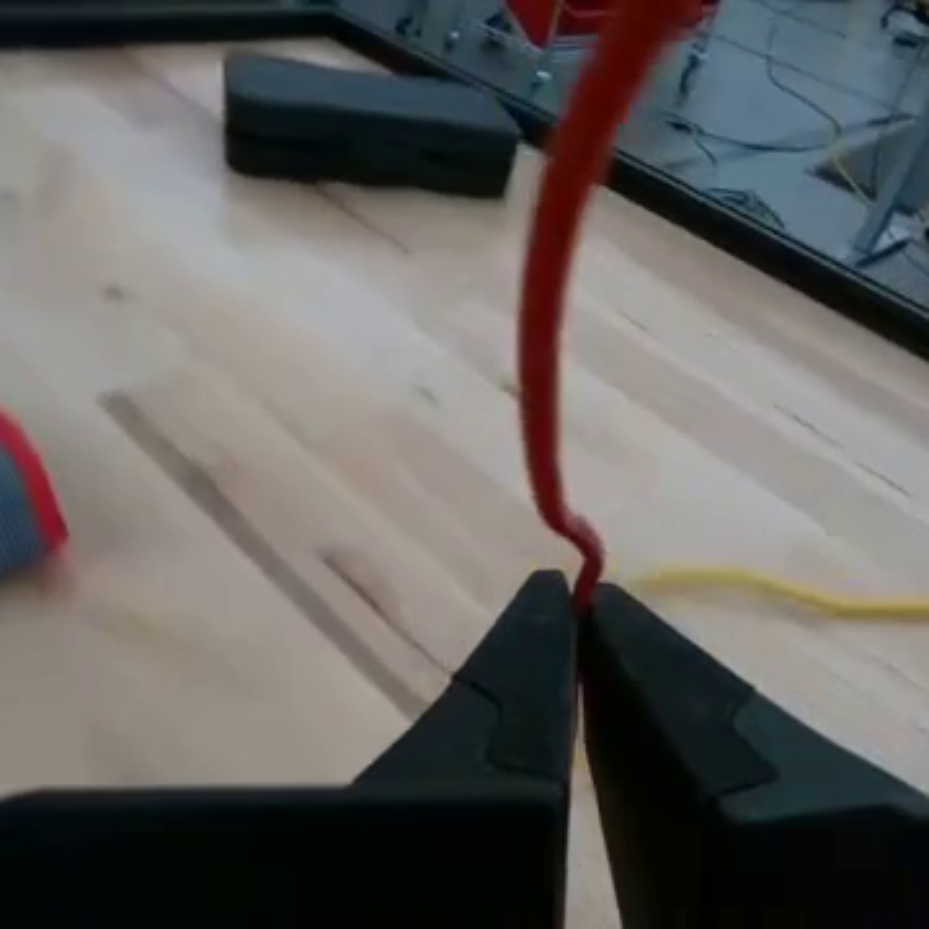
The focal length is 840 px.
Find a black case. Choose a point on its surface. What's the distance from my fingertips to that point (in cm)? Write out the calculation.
Where the fingertips would meet: pixel (582, 611), depth: about 10.9 cm
Black case: pixel (326, 125), depth: about 43.1 cm
Ahead = object depth - fingertip depth = 43.1 - 10.9 = 32.2 cm
Right of the fingertips: about -10.1 cm
Down from the fingertips: about -19.7 cm
Straight-line distance = sqrt(ahead^2 + right^2 + down^2) = sqrt(32.2^2 + (-10.1)^2 + (-19.7)^2) = 39.1 cm
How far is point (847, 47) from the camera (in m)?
4.592
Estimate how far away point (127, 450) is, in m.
0.269
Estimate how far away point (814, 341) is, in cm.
43.4
